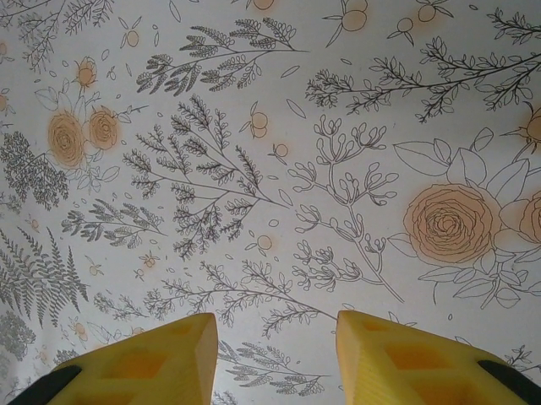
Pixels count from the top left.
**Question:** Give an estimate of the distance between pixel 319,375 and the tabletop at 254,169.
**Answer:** 13.1 cm.

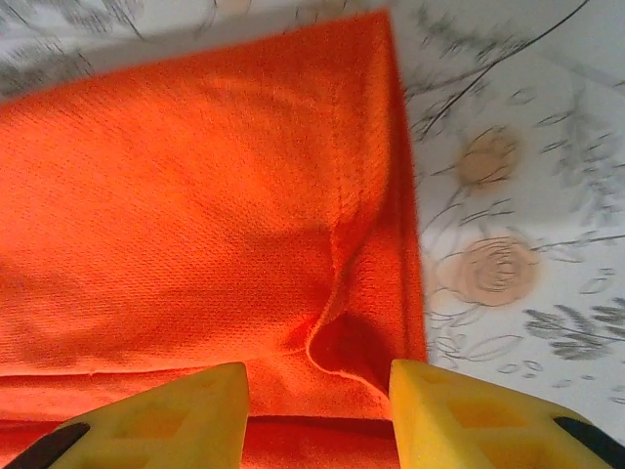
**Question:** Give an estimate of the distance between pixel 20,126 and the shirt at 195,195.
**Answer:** 5.7 cm.

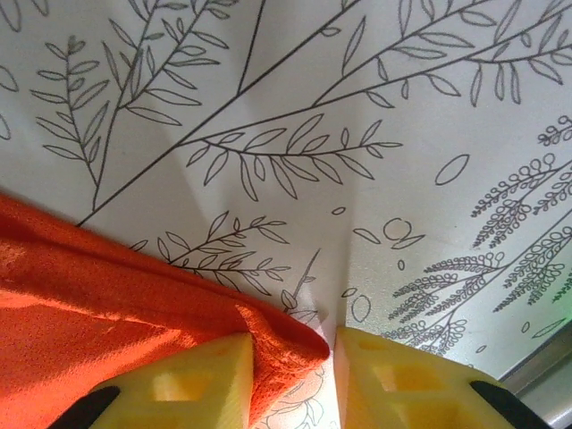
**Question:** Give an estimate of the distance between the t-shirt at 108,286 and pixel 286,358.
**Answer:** 4.6 cm.

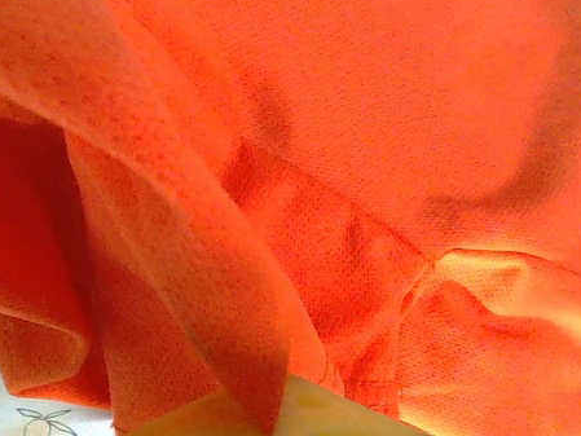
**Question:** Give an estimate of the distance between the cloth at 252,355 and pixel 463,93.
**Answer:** 12.9 cm.

